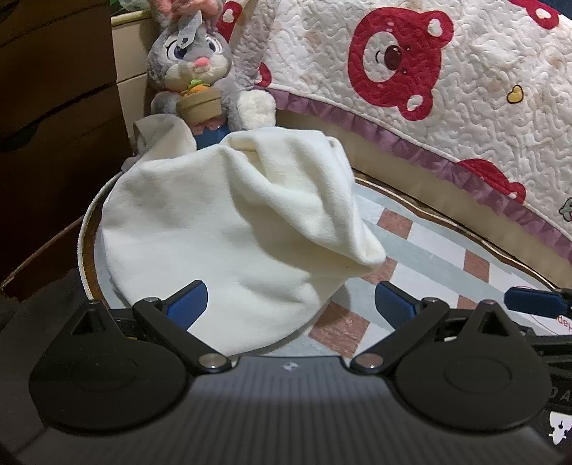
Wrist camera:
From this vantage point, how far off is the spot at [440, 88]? 402 millimeters
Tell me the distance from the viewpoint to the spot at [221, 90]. 500 millimeters
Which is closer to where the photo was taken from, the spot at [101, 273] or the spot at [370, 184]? the spot at [101, 273]
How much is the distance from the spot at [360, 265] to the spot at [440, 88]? 375 millimeters
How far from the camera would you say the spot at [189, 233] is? 321 millimeters
